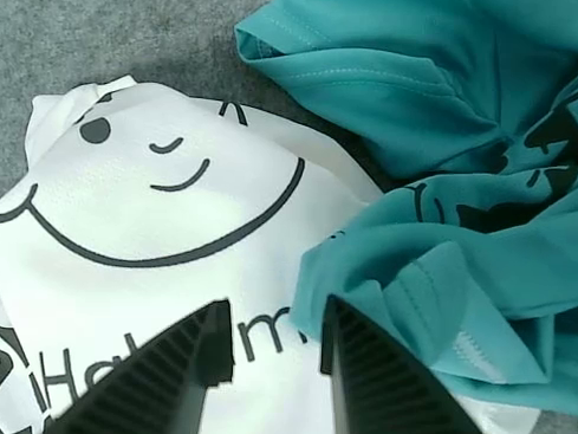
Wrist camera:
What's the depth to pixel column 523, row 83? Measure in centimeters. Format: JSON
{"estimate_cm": 23.3}
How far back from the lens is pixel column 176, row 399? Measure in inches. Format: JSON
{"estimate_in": 3.8}
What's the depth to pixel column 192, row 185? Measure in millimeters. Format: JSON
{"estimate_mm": 170}
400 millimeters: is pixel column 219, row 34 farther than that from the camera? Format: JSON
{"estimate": false}
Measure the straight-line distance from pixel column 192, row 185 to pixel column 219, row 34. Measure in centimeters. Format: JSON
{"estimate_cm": 12.6}
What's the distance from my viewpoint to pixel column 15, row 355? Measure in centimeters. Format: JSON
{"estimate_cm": 23.3}
